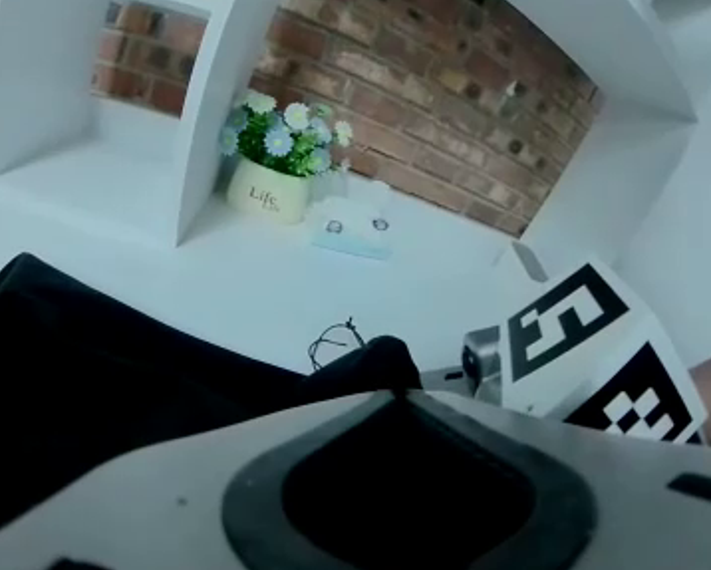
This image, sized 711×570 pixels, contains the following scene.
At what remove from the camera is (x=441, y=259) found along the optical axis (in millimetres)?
581

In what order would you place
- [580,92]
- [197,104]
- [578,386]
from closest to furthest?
[578,386]
[197,104]
[580,92]

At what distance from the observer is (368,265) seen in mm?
465

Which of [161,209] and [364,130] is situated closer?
[161,209]

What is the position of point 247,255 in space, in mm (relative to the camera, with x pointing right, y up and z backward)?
(-137, 36, -373)

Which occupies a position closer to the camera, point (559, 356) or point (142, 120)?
point (559, 356)

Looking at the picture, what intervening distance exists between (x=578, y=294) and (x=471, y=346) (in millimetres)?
57

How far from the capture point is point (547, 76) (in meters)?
0.494

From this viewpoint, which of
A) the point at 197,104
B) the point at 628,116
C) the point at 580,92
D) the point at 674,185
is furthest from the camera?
the point at 580,92

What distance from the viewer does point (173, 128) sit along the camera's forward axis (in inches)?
17.11

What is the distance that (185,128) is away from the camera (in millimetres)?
247

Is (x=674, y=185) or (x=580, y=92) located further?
(x=580, y=92)

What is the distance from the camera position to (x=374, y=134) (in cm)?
55.8

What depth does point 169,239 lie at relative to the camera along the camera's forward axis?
1.043ft

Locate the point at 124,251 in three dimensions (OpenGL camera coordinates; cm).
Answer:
(-25.1, 3.0, -28.9)

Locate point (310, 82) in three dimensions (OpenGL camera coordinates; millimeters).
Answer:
(-93, 369, -480)

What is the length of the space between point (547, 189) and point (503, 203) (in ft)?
0.476

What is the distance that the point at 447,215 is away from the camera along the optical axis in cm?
61.9

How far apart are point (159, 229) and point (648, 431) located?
0.439 meters

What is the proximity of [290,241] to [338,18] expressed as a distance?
406mm

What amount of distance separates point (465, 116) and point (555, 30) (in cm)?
25.2

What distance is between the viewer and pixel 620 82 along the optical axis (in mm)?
375

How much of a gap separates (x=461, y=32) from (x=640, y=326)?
0.635 metres
